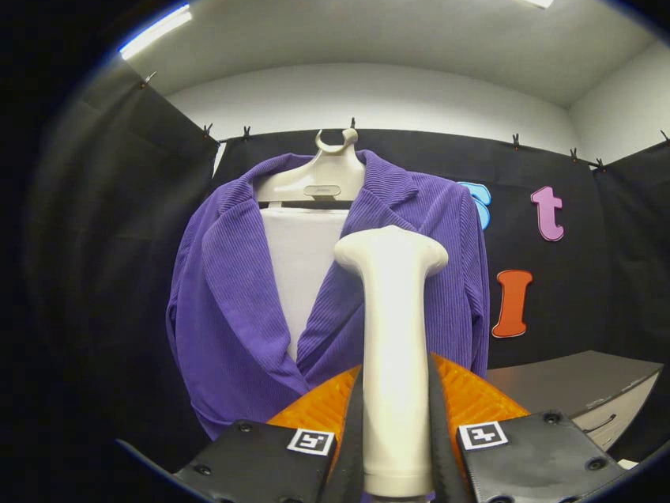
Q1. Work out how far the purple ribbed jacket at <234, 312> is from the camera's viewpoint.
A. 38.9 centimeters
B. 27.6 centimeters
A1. B. 27.6 centimeters

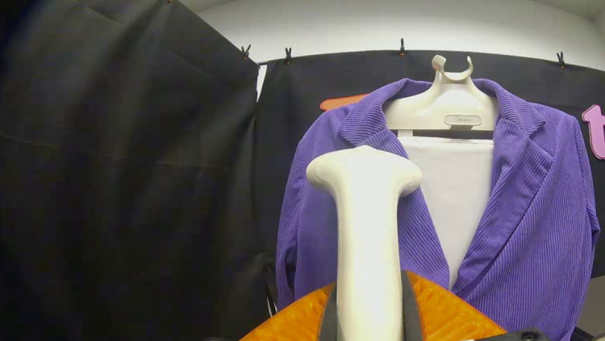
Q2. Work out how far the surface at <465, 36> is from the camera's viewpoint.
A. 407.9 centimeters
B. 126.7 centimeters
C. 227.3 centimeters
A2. B. 126.7 centimeters

